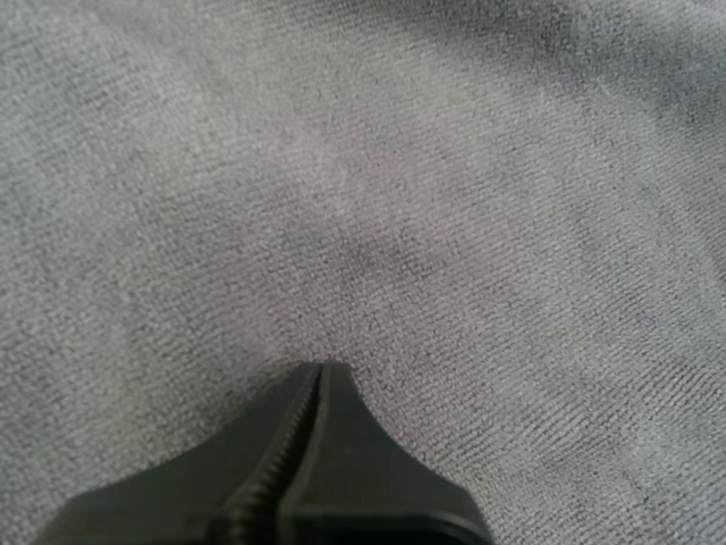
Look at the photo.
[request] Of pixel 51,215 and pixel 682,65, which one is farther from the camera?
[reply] pixel 682,65
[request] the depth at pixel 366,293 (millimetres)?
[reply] 127
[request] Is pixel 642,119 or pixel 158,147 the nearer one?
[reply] pixel 158,147
